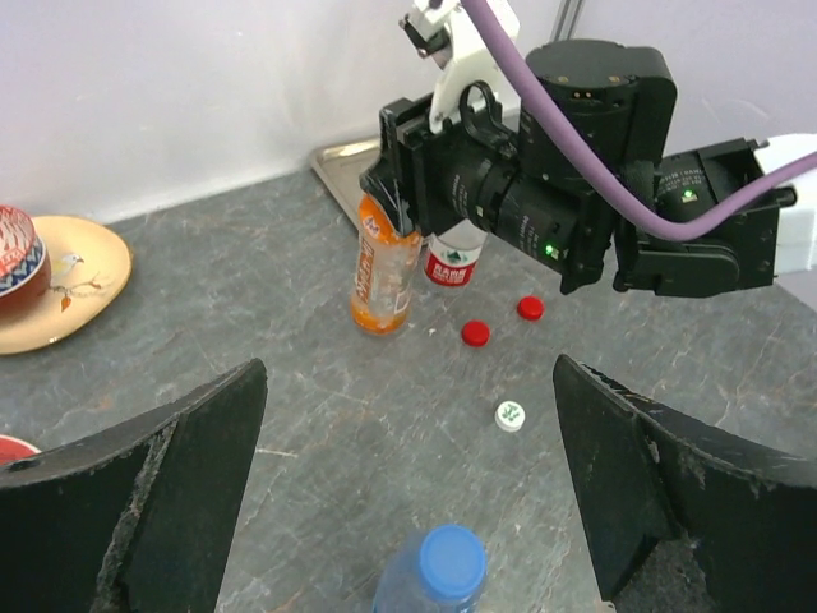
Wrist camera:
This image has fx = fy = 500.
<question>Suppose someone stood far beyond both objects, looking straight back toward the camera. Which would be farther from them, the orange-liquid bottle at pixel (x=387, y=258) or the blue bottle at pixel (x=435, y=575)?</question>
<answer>The blue bottle</answer>
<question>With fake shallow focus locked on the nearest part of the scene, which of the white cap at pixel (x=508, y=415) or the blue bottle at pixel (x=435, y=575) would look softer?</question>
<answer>The white cap</answer>
